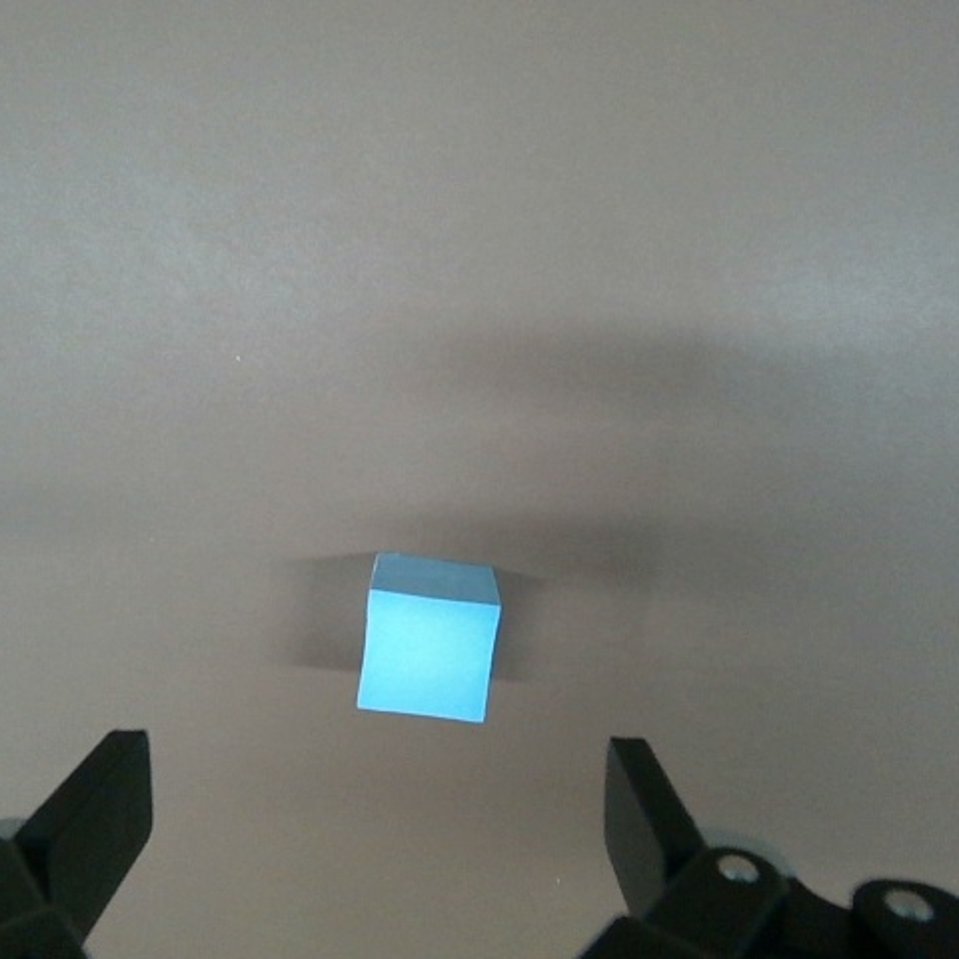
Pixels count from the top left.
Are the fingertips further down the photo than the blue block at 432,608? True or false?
True
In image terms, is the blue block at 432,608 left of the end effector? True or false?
False
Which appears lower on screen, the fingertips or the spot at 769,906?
The spot at 769,906
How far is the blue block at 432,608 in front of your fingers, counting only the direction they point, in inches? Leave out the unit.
7.6
